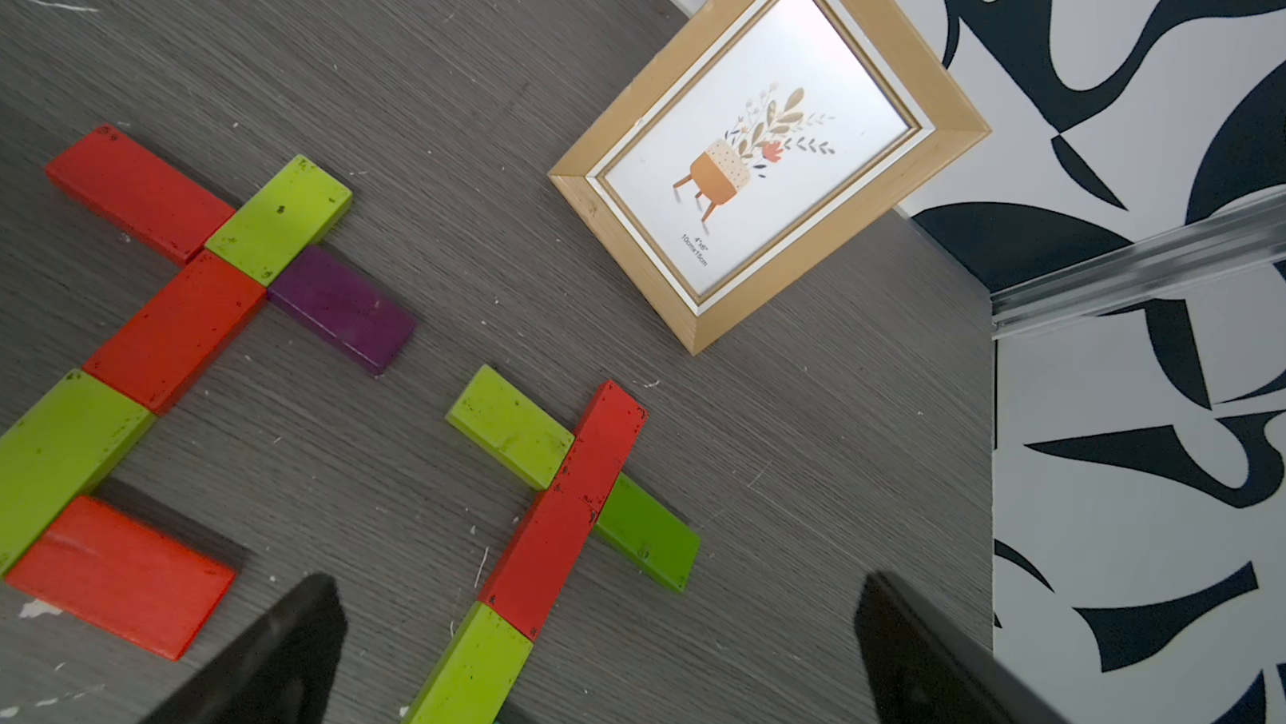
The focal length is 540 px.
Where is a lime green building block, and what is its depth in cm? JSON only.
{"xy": [454, 712], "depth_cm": 21.6}
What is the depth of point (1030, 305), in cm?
55.1
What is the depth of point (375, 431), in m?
0.25
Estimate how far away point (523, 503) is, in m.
0.27
